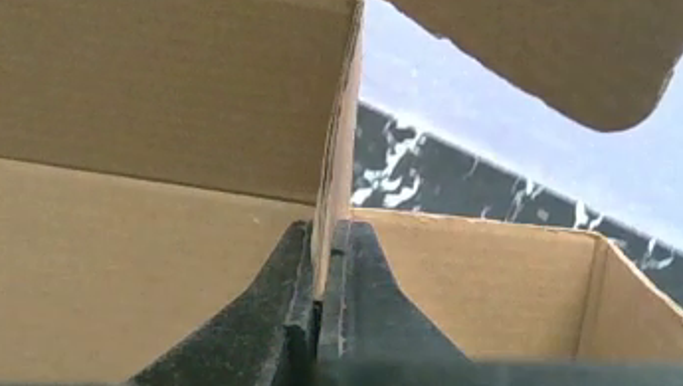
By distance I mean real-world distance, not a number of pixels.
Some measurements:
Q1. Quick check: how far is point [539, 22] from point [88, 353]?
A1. Around 12 cm.

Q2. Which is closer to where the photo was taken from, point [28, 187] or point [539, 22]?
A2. I'd say point [539, 22].

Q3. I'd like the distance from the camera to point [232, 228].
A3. Approximately 18 cm.

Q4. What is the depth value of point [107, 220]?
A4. Approximately 19 cm.

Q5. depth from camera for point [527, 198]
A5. That's 52 cm.

